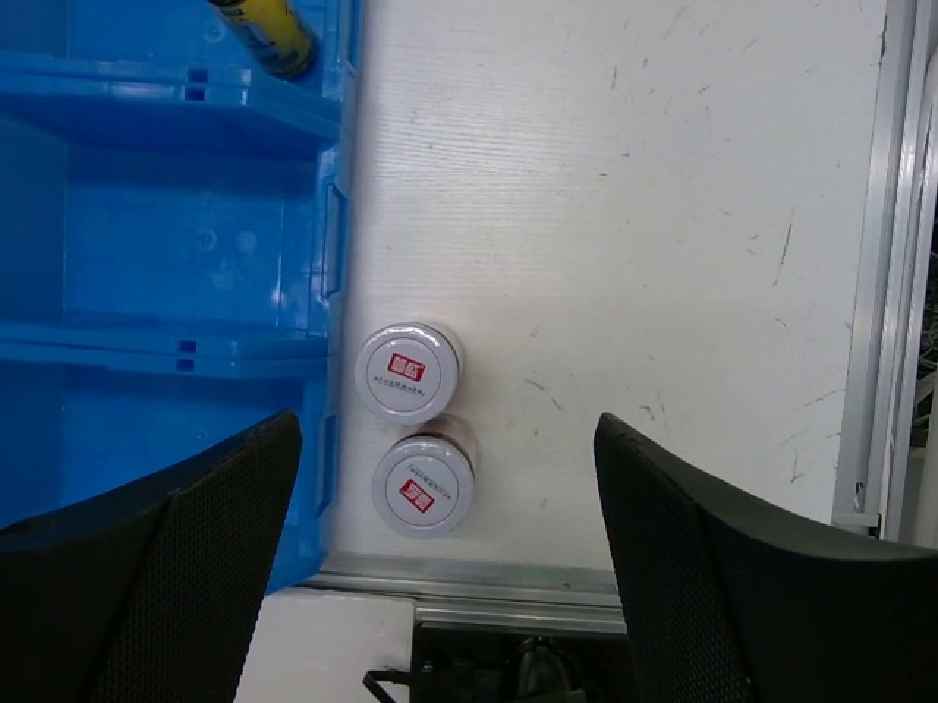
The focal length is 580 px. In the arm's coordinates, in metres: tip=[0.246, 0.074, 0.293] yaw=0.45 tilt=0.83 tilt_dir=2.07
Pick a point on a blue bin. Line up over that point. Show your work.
Blue bin: at (173, 176)
Spot straight below the gripper: (482, 360)
Error right in the image ~ -0.231 m
Error up in the image ~ 0.137 m
Image right, in the arm's axes = (cos(yaw), sin(yaw)) = (cos(0.45), sin(0.45)) = (0.900, 0.435)
Image up, in the arm's axes = (-sin(yaw), cos(yaw)) = (-0.435, 0.900)
Move = error right * image right + error up * image up = -0.231 * (0.900, 0.435) + 0.137 * (-0.435, 0.900) = (-0.267, 0.023) m
New position = tip + move = (0.246, 0.074) + (-0.267, 0.023) = (-0.021, 0.097) m
Length of the move = sqrt((-0.267)**2 + 0.023**2) = 0.268 m
Lined up to begin with (within 0.02 m)? 0.268 >= 0.02, so no
